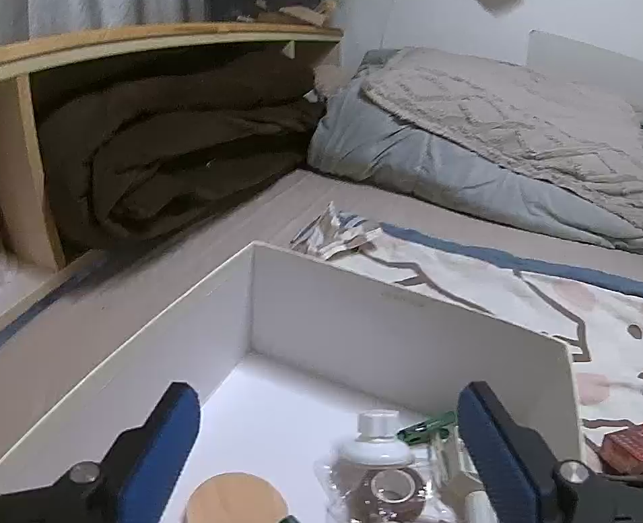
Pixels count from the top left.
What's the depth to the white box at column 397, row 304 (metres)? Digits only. 0.303
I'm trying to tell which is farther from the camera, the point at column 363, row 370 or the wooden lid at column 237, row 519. point at column 363, row 370
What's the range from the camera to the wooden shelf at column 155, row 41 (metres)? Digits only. 0.499
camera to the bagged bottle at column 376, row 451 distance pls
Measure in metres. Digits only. 0.260
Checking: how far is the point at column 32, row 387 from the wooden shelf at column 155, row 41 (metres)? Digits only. 0.474
